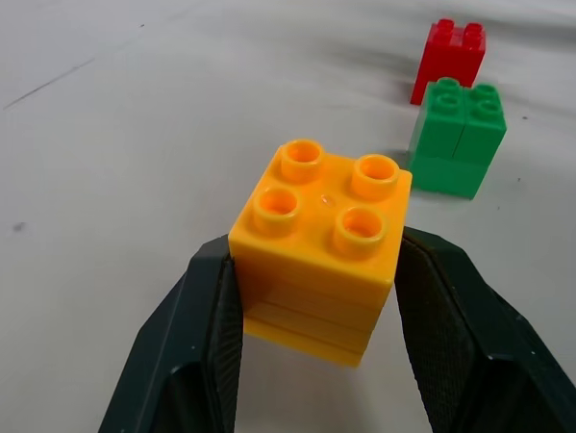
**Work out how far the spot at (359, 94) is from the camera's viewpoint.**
235 mm

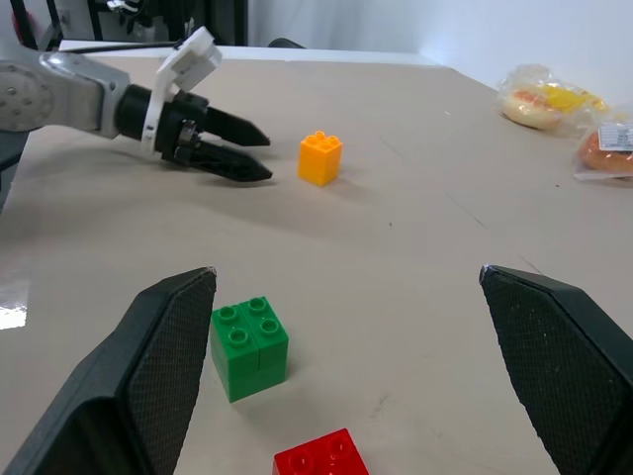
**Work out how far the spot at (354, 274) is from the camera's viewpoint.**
282 mm

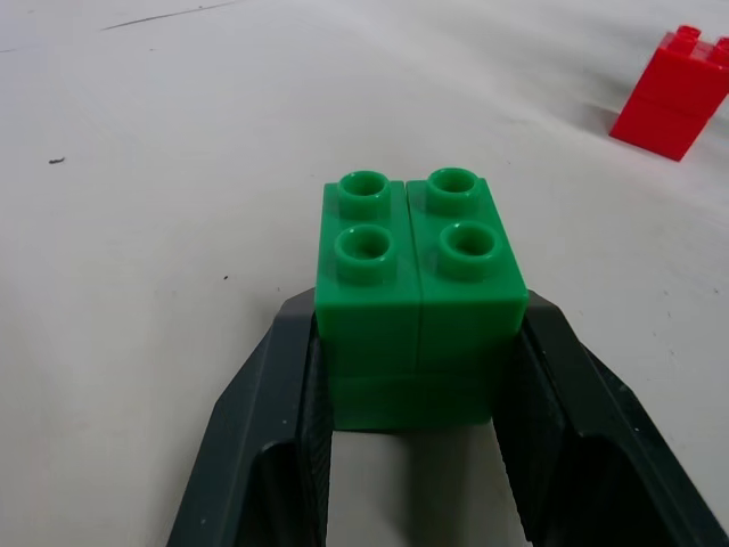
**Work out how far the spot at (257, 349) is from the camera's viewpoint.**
73 mm

